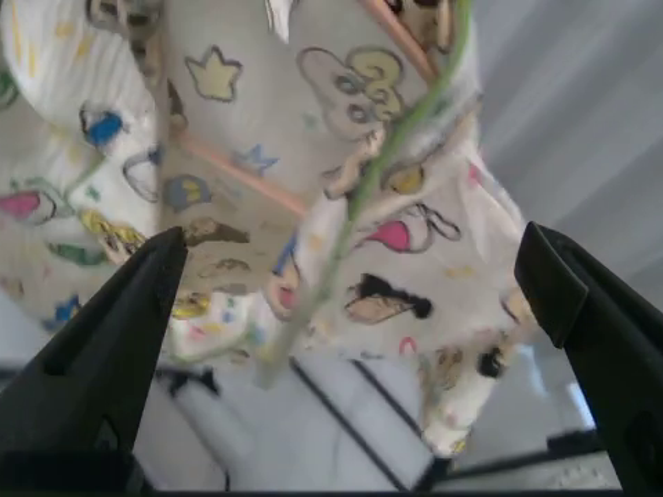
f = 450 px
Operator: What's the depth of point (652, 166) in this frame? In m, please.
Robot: 0.973 m
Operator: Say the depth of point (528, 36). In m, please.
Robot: 1.025 m
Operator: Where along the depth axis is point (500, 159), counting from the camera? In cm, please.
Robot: 120.7 cm
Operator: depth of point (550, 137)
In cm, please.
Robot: 109.5 cm
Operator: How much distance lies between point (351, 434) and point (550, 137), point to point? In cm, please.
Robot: 87.4 cm
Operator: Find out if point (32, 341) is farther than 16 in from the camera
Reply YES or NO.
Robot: YES
